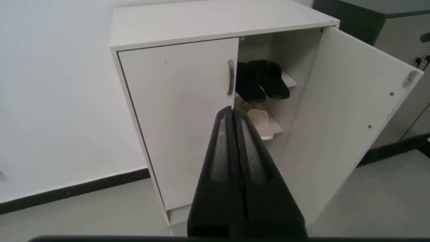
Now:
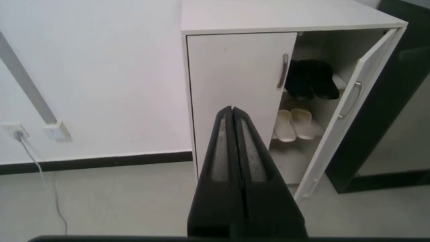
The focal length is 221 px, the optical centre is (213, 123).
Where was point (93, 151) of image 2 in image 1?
[37, 185]
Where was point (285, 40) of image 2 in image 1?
[227, 46]
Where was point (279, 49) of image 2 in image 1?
[223, 55]
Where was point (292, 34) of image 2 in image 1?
[234, 39]
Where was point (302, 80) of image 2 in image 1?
[252, 82]
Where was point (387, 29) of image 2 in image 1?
[323, 28]
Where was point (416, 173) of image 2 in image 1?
[365, 154]
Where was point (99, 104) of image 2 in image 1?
[35, 132]
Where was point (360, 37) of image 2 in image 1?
[301, 36]
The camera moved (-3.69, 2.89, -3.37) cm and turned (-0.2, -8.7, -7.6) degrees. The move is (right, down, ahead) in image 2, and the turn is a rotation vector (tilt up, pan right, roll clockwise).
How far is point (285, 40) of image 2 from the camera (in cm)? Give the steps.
Same point in image 1: (227, 46)
Lens distortion: small
Corrected for the turn = (227, 46) rotated by (0.2, 8.7, 7.6) degrees = (272, 48)
Disparity in x = 272 - 285 = -13 px
Pixels from centre = 272 - 213 = 59 px
Depth = (focal length * move right - pixels from centre * move ahead) / disparity = (221 * (-3.69) - 59 * (-3.37)) / (-13) = (-815.49 - (-198.83)) / (-13) = -616.66 / (-13) = 47.4 cm
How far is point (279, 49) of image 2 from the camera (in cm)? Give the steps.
Same point in image 1: (223, 55)
Lens distortion: small
Corrected for the turn = (223, 55) rotated by (0.2, 8.7, 7.6) degrees = (266, 57)
Disparity in x = 266 - 279 = -13 px
Pixels from centre = 266 - 213 = 53 px
Depth = (focal length * move right - pixels from centre * move ahead) / disparity = (221 * (-3.69) - 53 * (-3.37)) / (-13) = (-815.49 - (-178.61)) / (-13) = -636.88 / (-13) = 49.0 cm
